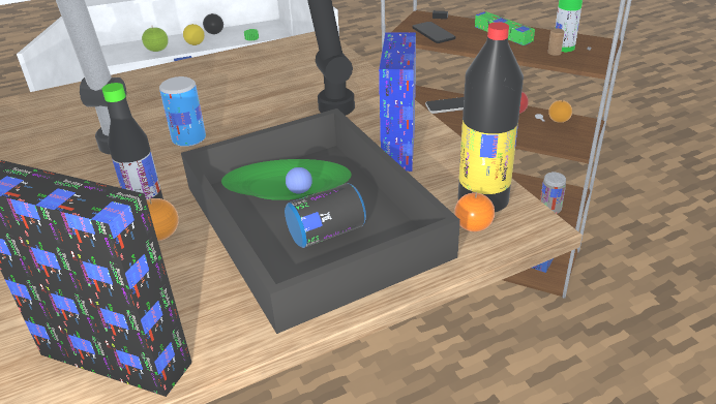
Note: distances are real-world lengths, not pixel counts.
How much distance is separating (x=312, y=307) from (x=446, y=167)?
429 millimetres

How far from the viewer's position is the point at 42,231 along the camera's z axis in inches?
28.70

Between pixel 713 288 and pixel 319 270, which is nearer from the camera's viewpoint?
pixel 319 270

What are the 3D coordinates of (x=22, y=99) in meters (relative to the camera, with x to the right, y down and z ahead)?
(-0.737, -0.225, 1.499)

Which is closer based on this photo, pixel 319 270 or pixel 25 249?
pixel 25 249

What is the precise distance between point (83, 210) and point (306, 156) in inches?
23.83

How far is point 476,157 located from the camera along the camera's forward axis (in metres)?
1.05

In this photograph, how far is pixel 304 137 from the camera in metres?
1.25

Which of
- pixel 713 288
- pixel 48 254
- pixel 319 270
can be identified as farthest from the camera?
pixel 713 288

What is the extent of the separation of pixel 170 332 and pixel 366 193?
45.4 cm

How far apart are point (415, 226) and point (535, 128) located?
3.685 feet

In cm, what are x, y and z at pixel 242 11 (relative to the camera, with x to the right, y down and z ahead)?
(-39.1, -64.6, 227.5)

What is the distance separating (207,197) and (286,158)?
0.23 meters

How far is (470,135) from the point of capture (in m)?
1.04

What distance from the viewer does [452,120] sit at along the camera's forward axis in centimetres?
212.8

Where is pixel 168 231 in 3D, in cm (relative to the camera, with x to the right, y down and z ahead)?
(-29.7, 4.7, 106.1)

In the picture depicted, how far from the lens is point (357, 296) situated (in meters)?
0.95

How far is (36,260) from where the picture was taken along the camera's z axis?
0.77 metres

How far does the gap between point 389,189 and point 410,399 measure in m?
1.01

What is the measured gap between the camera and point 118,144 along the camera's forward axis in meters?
1.04

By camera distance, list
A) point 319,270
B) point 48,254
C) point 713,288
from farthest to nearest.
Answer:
point 713,288, point 319,270, point 48,254

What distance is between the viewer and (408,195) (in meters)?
1.08
